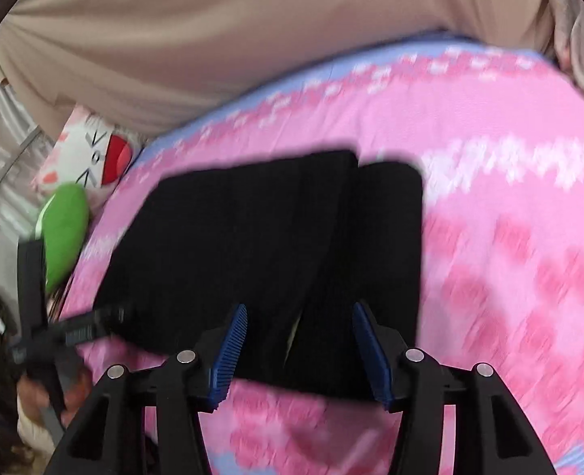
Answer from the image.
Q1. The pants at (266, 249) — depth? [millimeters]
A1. 168 millimeters

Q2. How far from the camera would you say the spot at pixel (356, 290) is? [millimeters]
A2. 134 millimeters

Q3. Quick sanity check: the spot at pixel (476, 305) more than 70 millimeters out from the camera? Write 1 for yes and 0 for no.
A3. 1

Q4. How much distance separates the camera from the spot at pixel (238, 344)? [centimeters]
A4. 10.1 centimeters

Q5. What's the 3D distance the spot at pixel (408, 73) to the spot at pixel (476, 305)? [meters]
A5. 0.357 meters

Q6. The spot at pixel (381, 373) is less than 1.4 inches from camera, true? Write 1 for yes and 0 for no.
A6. 0

